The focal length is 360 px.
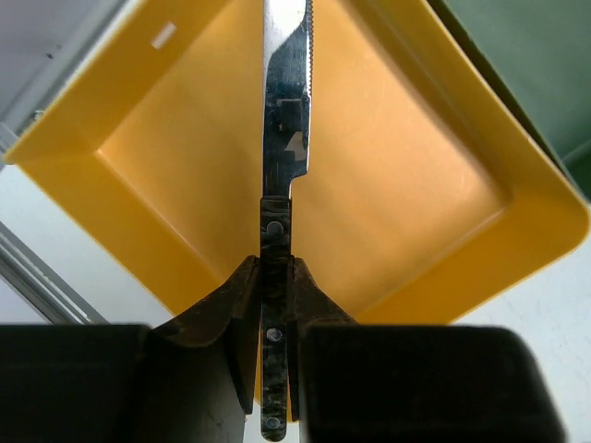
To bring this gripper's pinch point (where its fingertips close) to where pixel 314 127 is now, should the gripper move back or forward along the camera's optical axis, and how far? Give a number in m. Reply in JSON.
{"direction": "forward", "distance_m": 0.058}

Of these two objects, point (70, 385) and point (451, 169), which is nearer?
point (70, 385)

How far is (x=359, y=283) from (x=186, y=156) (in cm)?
13.4

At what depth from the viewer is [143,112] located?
0.216m

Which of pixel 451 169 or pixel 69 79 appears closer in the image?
pixel 451 169

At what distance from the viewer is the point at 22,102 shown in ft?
0.826

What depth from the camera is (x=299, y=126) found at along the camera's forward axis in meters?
0.122

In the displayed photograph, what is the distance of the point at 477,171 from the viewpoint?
203 millimetres

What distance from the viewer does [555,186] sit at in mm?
155

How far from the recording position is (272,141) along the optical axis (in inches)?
4.88

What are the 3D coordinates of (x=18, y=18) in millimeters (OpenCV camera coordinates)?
(-162, -124, 215)

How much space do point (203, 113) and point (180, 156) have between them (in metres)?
0.030

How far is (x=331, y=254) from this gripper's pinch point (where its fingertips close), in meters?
0.085

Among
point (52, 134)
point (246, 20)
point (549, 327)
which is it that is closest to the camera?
point (52, 134)

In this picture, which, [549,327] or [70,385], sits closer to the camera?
[70,385]

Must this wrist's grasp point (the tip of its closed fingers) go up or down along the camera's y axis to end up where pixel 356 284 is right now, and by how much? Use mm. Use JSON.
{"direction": "down", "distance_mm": 21}

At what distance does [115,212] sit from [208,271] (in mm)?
68

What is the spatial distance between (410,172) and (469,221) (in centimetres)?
4.6

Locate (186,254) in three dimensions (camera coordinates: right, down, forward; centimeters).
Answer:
(-6.5, 1.9, 23.3)

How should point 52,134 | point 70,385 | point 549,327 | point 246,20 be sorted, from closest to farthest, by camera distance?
point 70,385, point 52,134, point 246,20, point 549,327

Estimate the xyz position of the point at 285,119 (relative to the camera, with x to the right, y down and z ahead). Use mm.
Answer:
(-1, -35, 122)

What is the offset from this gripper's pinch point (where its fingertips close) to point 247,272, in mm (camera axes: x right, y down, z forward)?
(-8, -1, -28)

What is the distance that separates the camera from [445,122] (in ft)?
0.648

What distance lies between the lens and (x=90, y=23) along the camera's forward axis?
230 millimetres

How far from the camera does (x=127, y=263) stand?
0.609 feet

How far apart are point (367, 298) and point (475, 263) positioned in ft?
0.227

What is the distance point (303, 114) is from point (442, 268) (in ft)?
0.457
